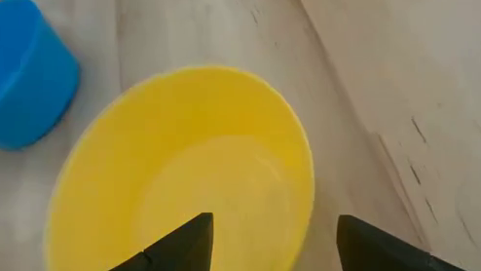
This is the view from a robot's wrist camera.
Measured against the claw, the light blue bowl located at x=6, y=36 lies left.
In the wrist camera image, the vertical offset of the light blue bowl located at x=6, y=36 from the gripper's pointing line is 70 millimeters up.
From the hand's current position, the yellow bowl located at x=192, y=149 is to the left.
Looking through the camera, the yellow bowl located at x=192, y=149 is about 177 millimeters away.
Measured from the camera, the light blue bowl located at x=6, y=36 is 264 millimeters away.
